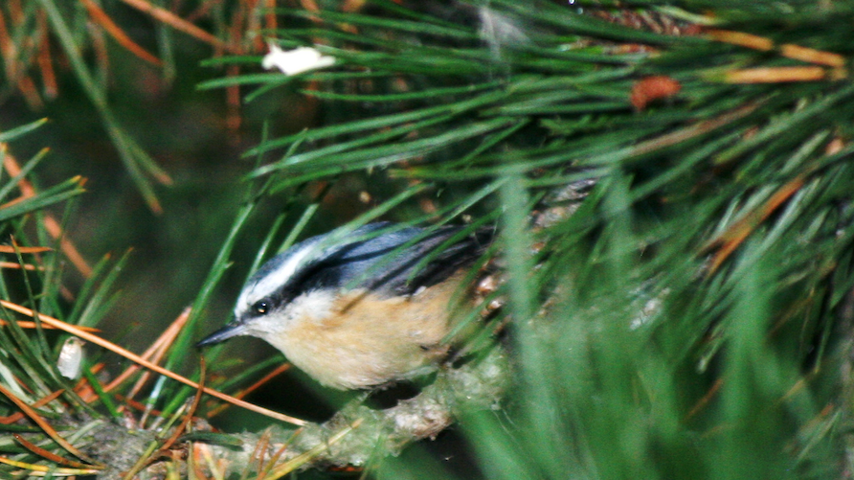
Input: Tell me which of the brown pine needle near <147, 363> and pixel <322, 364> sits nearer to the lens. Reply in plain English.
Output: The brown pine needle near <147, 363> is closer.
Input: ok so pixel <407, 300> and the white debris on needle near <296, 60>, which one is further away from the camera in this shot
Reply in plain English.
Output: Probably pixel <407, 300>.
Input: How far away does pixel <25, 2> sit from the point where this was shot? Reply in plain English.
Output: It's roughly 44 centimeters from the lens.
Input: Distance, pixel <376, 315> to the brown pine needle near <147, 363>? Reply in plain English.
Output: Somewhere around 13 centimeters.
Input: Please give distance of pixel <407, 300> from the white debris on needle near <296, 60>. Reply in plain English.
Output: Around 14 centimeters, point to point.
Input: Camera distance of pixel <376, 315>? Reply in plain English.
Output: Its depth is about 44 centimeters.
